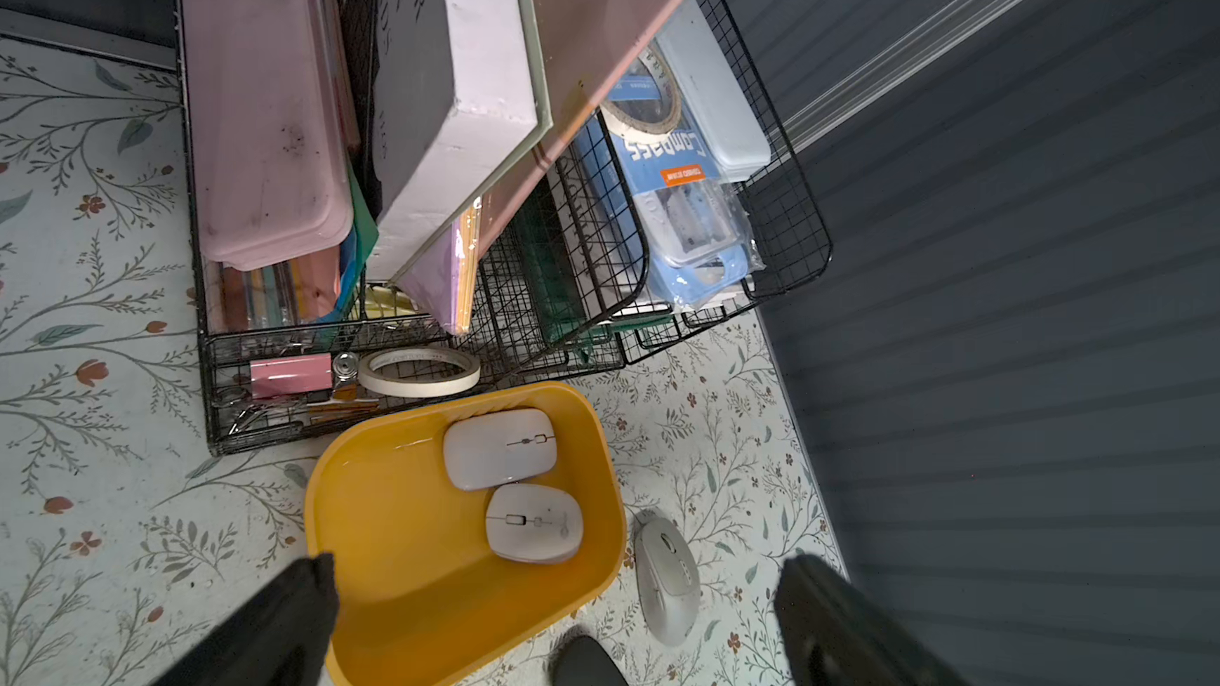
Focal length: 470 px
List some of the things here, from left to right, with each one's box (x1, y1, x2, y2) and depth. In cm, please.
1. white tape roll: [358, 347, 481, 398], 33.0 cm
2. white computer mouse: [444, 408, 557, 491], 40.3 cm
3. white computer mouse: [486, 484, 583, 564], 39.5 cm
4. blue plastic package: [575, 117, 750, 309], 29.0 cm
5. white tape roll: [600, 43, 682, 145], 28.6 cm
6. white computer mouse: [635, 518, 701, 646], 44.7 cm

